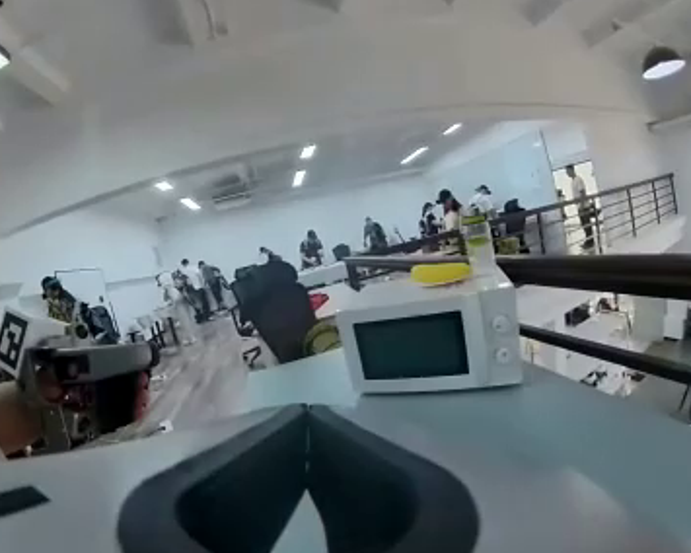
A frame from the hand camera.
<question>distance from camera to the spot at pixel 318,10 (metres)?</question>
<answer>That's 2.334m.</answer>
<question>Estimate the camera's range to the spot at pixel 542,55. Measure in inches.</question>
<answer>The depth is 125.7in.</answer>
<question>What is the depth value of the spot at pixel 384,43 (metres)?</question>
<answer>That's 2.617m.</answer>
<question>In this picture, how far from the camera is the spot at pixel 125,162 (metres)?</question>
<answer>It's 2.084m away.</answer>
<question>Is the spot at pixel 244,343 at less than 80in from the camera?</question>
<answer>no</answer>
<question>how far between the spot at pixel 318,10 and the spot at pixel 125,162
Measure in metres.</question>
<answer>Somewhere around 2.436m.</answer>
